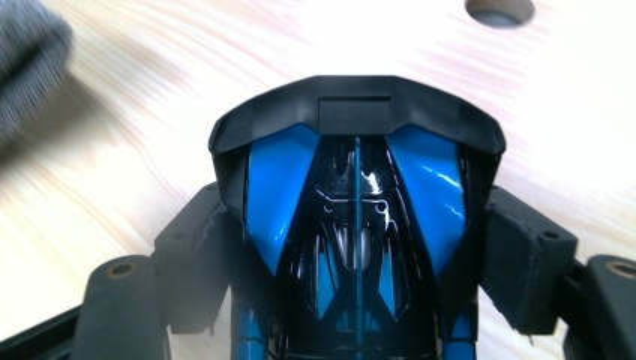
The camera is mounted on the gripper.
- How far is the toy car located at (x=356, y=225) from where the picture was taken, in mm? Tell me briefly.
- The depth is 78 millimeters.
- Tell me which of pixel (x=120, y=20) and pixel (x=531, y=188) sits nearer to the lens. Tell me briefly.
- Going with pixel (x=531, y=188).
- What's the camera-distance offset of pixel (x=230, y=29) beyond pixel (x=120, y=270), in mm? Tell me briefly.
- It's 198 millimeters deeper.
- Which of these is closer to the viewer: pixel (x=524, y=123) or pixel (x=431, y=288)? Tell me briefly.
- pixel (x=431, y=288)
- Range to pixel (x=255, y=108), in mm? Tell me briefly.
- I'd say 78 millimeters.
